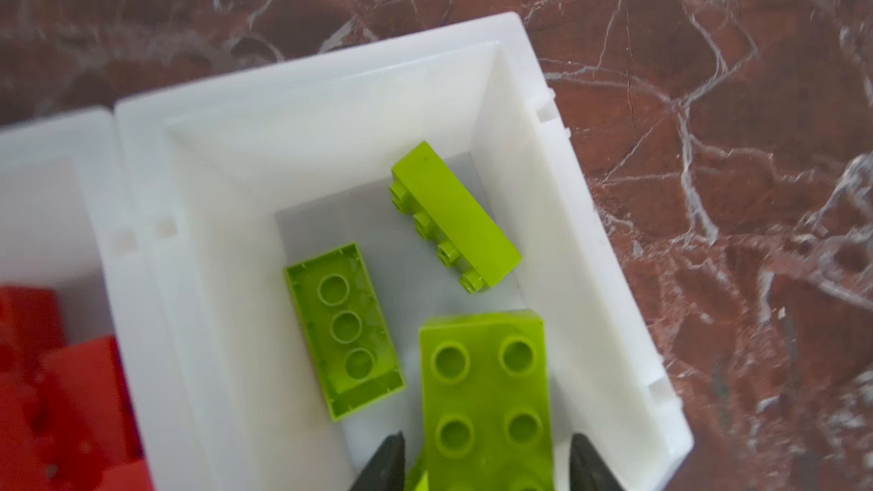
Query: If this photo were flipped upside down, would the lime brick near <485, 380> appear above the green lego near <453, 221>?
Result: yes
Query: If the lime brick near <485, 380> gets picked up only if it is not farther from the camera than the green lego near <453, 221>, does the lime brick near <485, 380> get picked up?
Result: yes
